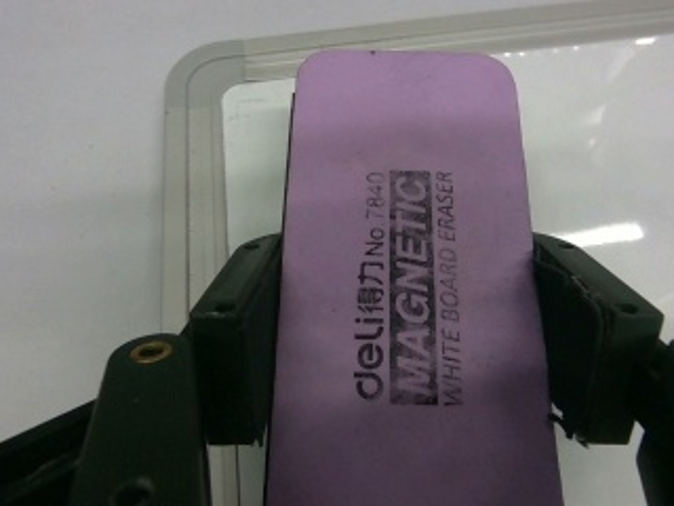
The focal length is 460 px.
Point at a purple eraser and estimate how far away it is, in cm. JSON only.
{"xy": [411, 426], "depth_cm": 7.5}
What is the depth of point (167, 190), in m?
0.14
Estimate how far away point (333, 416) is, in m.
0.08
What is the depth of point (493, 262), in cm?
8.4
